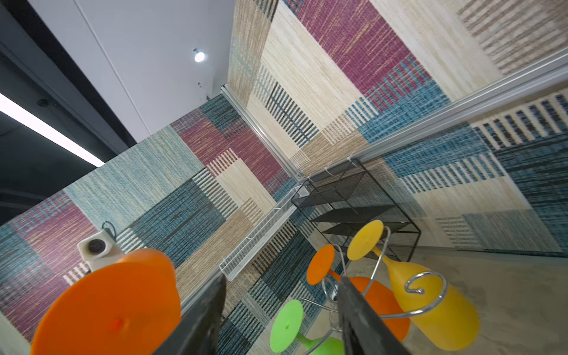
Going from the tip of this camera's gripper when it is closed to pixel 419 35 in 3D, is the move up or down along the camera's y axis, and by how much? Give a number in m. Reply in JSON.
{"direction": "up", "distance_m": 0.290}

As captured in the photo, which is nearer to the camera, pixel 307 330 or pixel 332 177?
pixel 332 177

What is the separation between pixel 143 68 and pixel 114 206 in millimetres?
1841

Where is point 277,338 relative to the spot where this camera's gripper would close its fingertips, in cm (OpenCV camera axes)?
(-0.5, 19.4, 22.4)

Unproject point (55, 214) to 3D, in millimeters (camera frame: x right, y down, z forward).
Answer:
(-717, 119, 635)

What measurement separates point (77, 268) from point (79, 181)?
263mm

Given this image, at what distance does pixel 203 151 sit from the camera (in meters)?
0.849

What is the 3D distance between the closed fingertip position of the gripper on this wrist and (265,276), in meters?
0.812

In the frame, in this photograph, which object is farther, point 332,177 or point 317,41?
point 332,177

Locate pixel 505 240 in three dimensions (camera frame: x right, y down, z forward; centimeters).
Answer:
(54.8, 14.9, 48.5)

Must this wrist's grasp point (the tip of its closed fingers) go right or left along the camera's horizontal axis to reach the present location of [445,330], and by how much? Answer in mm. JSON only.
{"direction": "right", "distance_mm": 226}

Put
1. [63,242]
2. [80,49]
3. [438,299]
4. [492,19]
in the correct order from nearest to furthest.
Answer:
[438,299]
[492,19]
[63,242]
[80,49]

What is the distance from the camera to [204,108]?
895 mm

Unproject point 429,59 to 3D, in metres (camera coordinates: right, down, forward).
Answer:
(0.282, -0.205, 0.378)

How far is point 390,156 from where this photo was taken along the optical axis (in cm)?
57.3

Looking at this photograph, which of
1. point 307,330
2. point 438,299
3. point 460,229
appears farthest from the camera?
point 307,330

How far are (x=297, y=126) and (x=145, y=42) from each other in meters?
1.884

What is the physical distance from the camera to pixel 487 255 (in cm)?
51.2

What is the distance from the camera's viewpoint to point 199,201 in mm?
800

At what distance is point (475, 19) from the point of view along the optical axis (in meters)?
0.311

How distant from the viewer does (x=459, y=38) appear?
1.098 feet

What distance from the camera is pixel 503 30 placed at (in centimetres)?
30.0

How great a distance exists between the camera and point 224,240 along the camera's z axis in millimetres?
801

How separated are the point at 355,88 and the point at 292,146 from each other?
0.392 m

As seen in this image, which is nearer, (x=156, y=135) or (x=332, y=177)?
(x=332, y=177)

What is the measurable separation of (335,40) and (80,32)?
74.66 inches

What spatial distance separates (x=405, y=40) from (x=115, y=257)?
0.621 m
